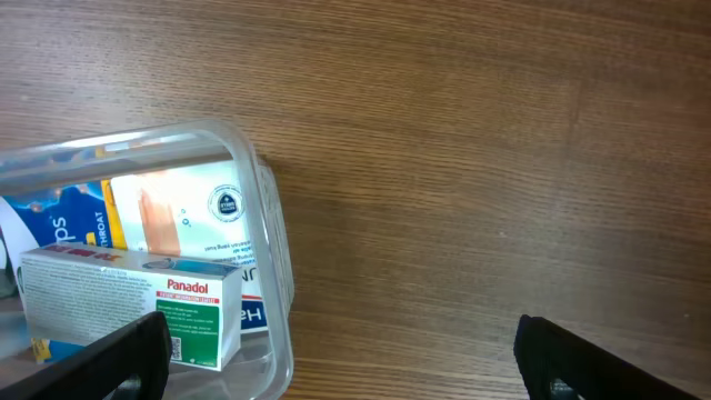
Along where the gripper points, the separation between its tips and the Panadol box at pixel x=90, y=287 is 3.1 inches.
By my estimate, the container at pixel x=151, y=149 is 8.1 inches from the camera.
Relative to my fingers, the container at pixel x=151, y=149 is on my left.
